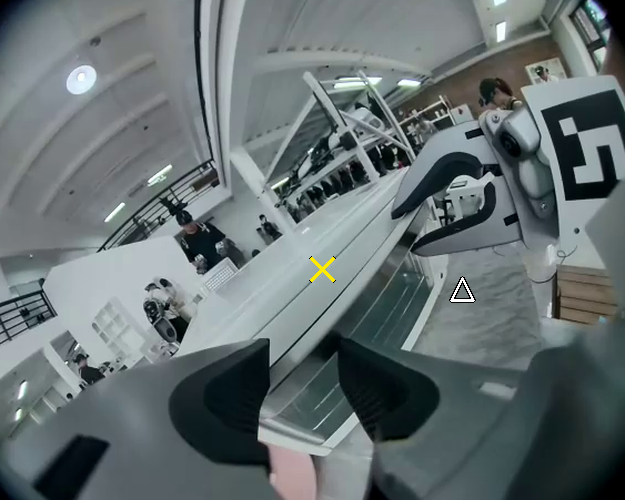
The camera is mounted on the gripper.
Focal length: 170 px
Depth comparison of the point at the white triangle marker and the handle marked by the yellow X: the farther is the point at the white triangle marker.
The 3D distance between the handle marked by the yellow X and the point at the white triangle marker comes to 0.34 meters.
